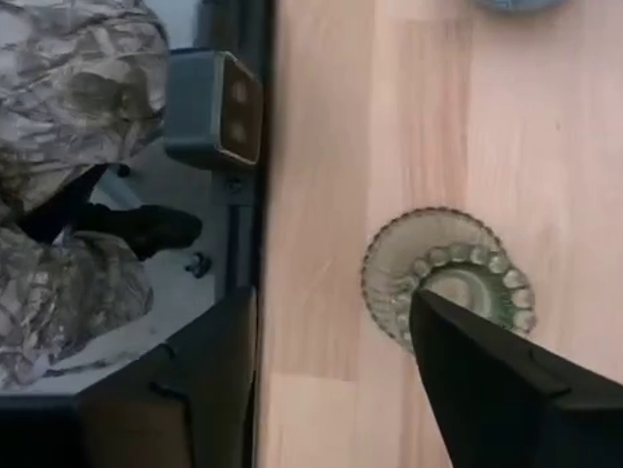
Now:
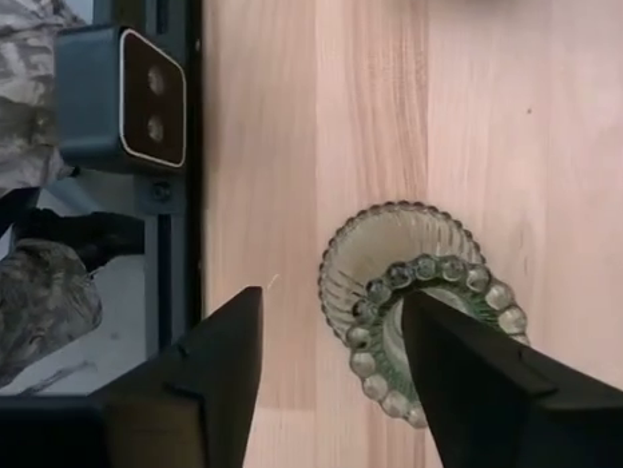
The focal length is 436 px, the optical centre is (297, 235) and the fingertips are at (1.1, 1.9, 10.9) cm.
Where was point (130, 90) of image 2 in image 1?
[225, 101]
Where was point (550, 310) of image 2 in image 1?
[571, 308]
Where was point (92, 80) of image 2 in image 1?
[195, 91]
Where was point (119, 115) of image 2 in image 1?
[212, 119]
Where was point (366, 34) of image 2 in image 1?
[417, 56]
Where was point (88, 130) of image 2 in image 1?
[189, 130]
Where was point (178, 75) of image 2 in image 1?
[257, 89]
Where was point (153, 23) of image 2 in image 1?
[235, 38]
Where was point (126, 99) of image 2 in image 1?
[222, 108]
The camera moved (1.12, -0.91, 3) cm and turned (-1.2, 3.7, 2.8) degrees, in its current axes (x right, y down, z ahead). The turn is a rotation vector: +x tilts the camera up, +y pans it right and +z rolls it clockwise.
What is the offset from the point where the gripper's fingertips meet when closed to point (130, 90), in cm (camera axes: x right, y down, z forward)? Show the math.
In image 1: (225, 101)
Lens distortion: small
Corrected for the turn = (225, 101) rotated by (1.2, -3.7, -2.8) degrees = (188, 94)
Disparity in x = 188 - 130 = 58 px
Pixels from centre = 188 - 297 = -109 px
Depth = (focal length * move right - pixels from centre * move ahead) / disparity = (436 * 1.12 - (-109) * 3) / 58 = (488.32 - (-327)) / 58 = 815.32 / 58 = 14.1 cm
Right of the camera = (x - centre x) * depth / focal length = (130 - 297) * 14.1 / 436 = -5.4 cm
Down from the camera = (y - centre y) * depth / focal length = (90 - 235) * 14.1 / 436 = -4.7 cm
Offset = (right, down, depth) - fingertips = (-5.4, -4.7, 14.1) - (1.1, 1.9, 10.9) = (-6.5, -6.6, 3.2) cm
Between the fingers? no
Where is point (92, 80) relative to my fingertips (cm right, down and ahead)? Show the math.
In image 1: (195, 91)
Lens distortion: small
Corrected for the turn = (195, 91) rotated by (1.2, -3.7, -2.8) degrees = (157, 84)
Disparity in x = 157 - 92 = 65 px
Pixels from centre = 157 - 297 = -140 px
Depth = (focal length * move right - pixels from centre * move ahead) / disparity = (436 * 1.12 - (-140) * 3) / 65 = (488.32 - (-420)) / 65 = 908.32 / 65 = 14.0 cm
Right of the camera = (x - centre x) * depth / focal length = (92 - 297) * 14.0 / 436 = -6.6 cm
Down from the camera = (y - centre y) * depth / focal length = (80 - 235) * 14.0 / 436 = -5.0 cm
Offset = (right, down, depth) - fingertips = (-6.6, -5.0, 14.0) - (1.1, 1.9, 10.9) = (-7.7, -6.9, 3.1) cm
Between the fingers? no
